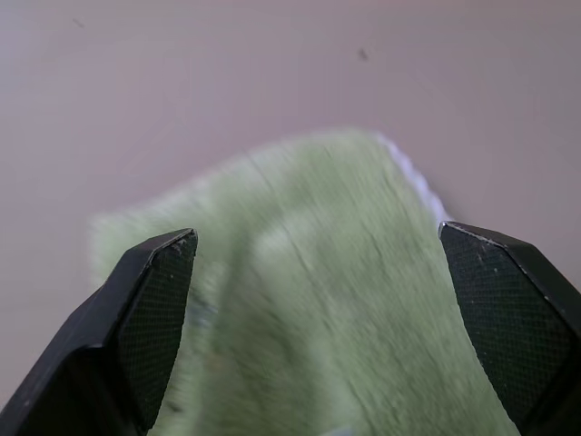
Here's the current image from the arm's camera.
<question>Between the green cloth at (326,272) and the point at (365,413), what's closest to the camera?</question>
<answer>the point at (365,413)</answer>
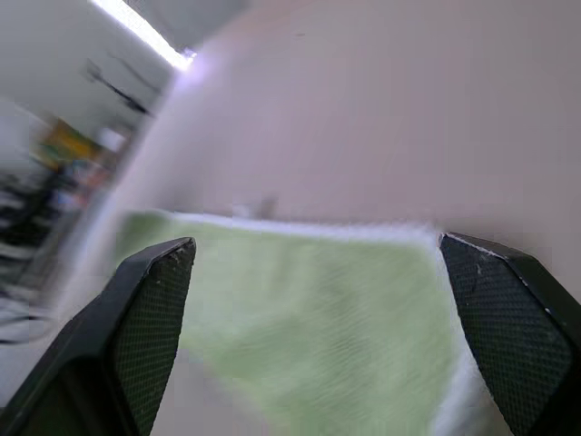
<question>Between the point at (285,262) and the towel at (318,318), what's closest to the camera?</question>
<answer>the towel at (318,318)</answer>
